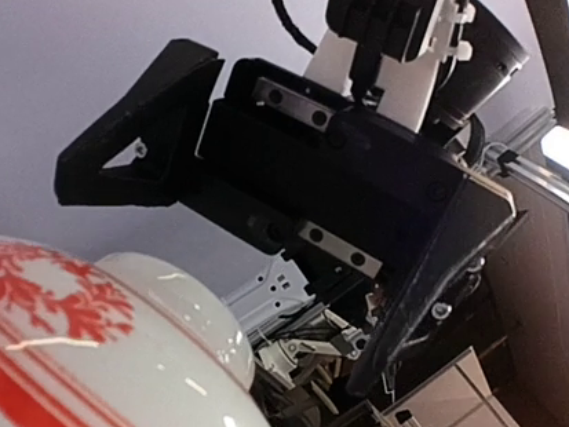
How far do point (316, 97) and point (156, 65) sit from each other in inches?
2.40

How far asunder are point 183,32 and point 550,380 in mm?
4737

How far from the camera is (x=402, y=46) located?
145 mm

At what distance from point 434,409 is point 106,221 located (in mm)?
3826

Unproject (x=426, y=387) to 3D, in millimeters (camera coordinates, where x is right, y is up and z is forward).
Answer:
(1183, -1437, 3597)

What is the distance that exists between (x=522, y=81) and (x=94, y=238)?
30.70 inches

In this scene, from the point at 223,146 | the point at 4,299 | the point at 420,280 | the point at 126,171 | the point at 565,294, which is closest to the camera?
the point at 4,299

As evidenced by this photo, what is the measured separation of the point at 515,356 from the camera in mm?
4312

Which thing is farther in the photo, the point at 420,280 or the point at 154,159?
the point at 154,159

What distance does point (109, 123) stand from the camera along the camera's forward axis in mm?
130

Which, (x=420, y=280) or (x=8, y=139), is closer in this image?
(x=420, y=280)

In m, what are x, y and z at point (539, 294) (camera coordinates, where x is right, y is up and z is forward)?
(2.194, -0.681, 3.601)

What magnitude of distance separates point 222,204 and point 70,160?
0.259 feet

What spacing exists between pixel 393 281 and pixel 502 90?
728 millimetres

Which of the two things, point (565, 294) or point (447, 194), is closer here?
point (447, 194)

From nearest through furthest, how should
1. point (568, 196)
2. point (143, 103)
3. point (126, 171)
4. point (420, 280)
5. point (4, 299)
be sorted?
point (4, 299), point (420, 280), point (143, 103), point (126, 171), point (568, 196)

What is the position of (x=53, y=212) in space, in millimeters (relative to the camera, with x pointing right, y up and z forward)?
(-320, 2, 597)

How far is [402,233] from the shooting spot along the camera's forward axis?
0.17 metres

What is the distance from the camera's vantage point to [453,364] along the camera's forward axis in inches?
142.31

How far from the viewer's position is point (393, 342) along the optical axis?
10.7cm

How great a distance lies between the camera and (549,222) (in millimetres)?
3156

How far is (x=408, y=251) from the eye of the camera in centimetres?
17.1

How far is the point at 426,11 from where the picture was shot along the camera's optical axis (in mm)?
134
